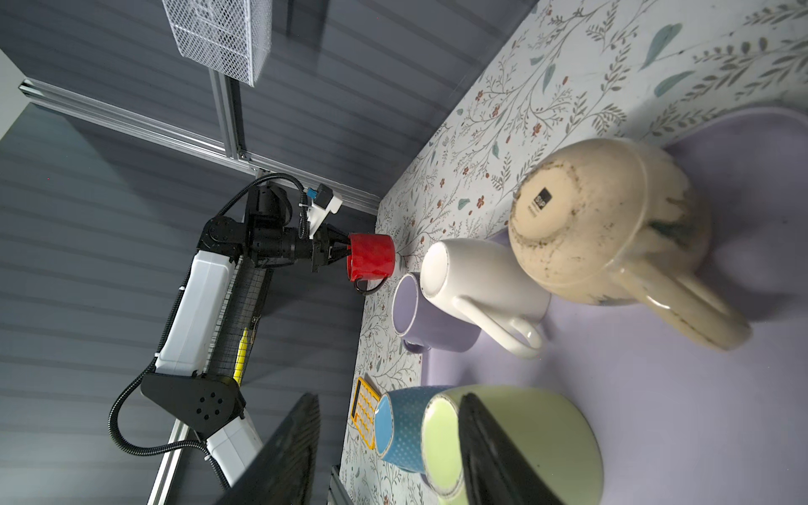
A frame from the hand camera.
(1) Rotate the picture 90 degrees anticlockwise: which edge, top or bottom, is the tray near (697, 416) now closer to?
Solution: top
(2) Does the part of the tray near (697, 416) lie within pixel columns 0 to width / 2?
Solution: no
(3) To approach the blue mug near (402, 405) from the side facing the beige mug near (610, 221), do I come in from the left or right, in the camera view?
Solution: right
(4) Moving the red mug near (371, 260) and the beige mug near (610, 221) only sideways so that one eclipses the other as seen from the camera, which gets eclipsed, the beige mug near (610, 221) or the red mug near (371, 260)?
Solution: the red mug
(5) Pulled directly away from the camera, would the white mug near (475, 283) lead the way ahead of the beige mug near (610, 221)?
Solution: yes
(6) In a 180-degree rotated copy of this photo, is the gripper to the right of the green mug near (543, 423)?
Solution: yes
